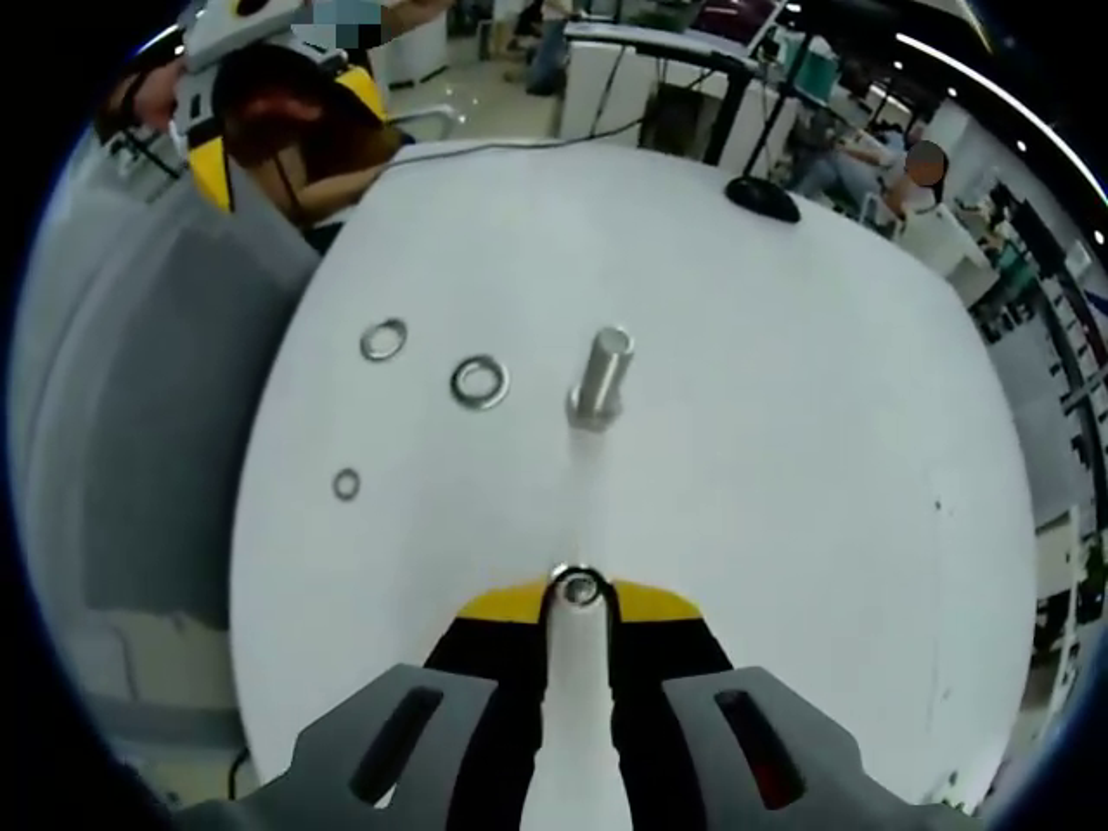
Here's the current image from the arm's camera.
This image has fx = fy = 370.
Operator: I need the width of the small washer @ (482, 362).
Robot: 36 mm
